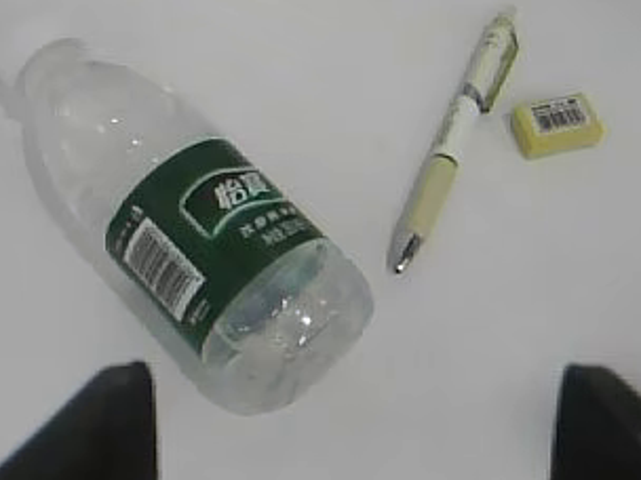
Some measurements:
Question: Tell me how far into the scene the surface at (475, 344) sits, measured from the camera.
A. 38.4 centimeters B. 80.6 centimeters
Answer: A

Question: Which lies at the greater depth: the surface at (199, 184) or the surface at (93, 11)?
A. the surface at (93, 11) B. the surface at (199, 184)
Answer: A

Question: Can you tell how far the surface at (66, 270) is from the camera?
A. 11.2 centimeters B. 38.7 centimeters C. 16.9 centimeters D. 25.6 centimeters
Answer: B

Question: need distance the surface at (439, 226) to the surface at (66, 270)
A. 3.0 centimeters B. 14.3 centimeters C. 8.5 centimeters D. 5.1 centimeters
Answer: B

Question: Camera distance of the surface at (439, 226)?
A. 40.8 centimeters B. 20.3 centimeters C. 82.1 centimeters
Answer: A

